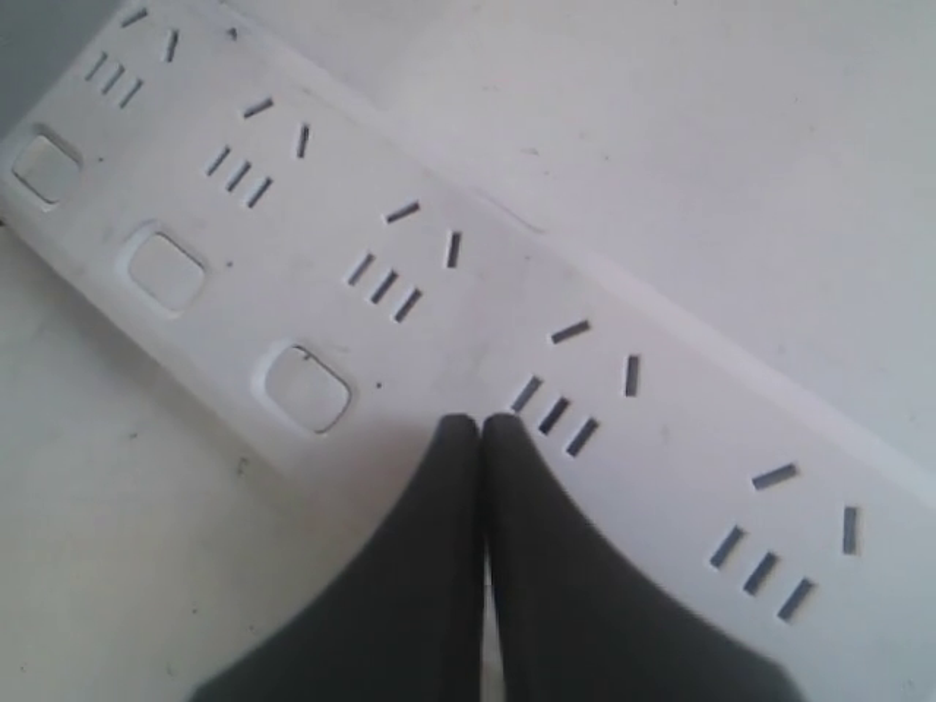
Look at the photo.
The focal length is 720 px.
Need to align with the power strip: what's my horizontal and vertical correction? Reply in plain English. 2.5 cm to the left and 2.4 cm up to line up with the power strip.
